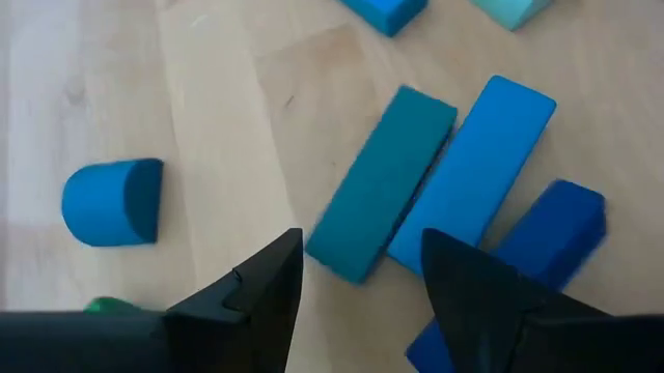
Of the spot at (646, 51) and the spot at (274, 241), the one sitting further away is the spot at (646, 51).
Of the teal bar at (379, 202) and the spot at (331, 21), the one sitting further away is the spot at (331, 21).
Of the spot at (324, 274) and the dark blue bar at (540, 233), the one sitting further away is the spot at (324, 274).
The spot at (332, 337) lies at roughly 121 mm from the camera.
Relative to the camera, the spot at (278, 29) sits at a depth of 156 mm.
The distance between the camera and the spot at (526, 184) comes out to 120 mm.
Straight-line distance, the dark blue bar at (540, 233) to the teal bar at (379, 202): 50 mm.
